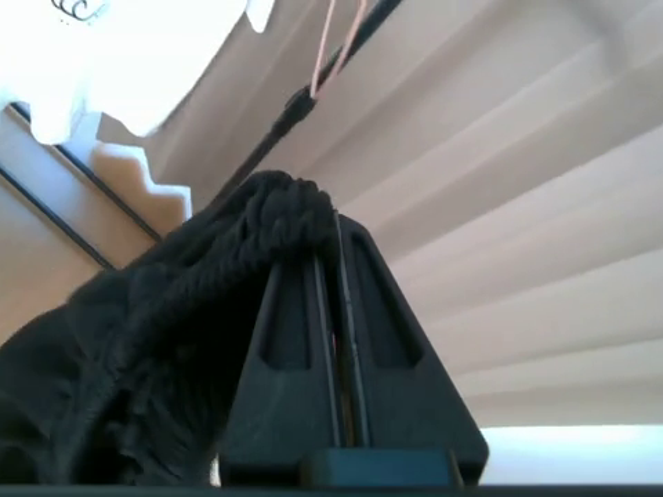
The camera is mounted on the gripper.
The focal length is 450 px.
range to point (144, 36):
0.778 metres
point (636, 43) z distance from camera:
0.599 metres
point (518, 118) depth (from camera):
0.730 metres
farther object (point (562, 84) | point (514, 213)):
Point (514, 213)
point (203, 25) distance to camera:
0.733 metres
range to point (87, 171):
1.228 metres
